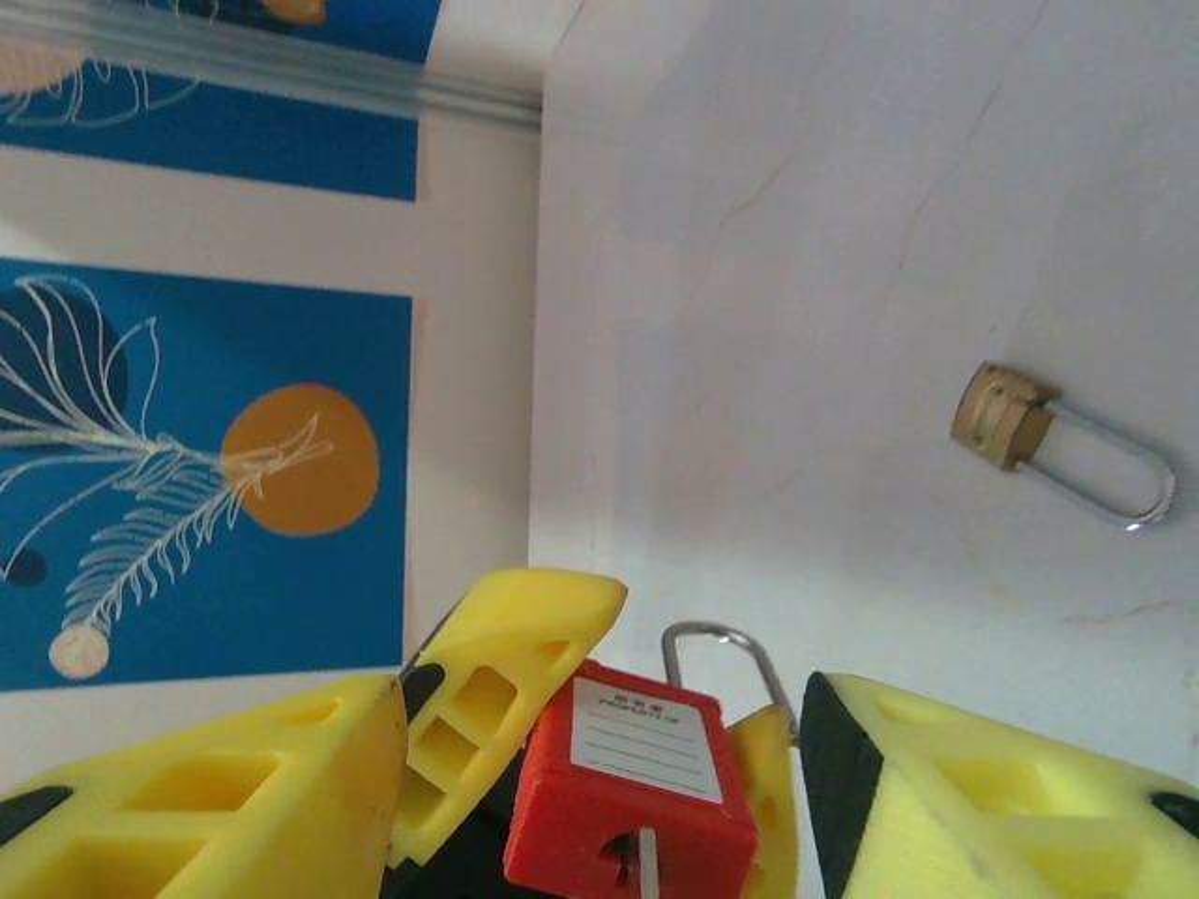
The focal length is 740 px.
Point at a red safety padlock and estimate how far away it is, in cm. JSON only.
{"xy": [630, 753], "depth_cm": 12.4}
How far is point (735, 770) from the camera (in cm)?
12.9
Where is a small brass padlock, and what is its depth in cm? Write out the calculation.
Pixel: (1005, 412)
Edge pixels: (964, 397), (1172, 500)
Size in the image = √((1172 - 964)² + (500 - 397)²) = 232 px
Actual size ≈ 6.8 cm
Depth = focal length · actual size / size in the image = 740 · 6.8 / 232 = 21.7 cm
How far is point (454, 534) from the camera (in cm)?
82.9
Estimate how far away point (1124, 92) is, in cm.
21.7
